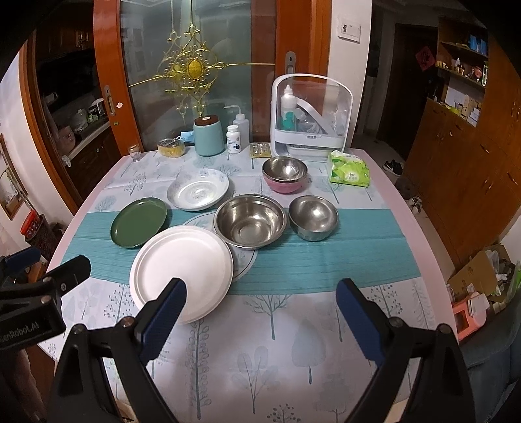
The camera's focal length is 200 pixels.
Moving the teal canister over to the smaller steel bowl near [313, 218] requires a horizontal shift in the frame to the right.
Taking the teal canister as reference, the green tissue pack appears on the right side in the photo.
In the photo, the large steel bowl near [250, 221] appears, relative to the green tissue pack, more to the left.
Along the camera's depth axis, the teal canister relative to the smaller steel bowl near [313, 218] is farther.
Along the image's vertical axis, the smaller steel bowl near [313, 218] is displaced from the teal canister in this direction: down.
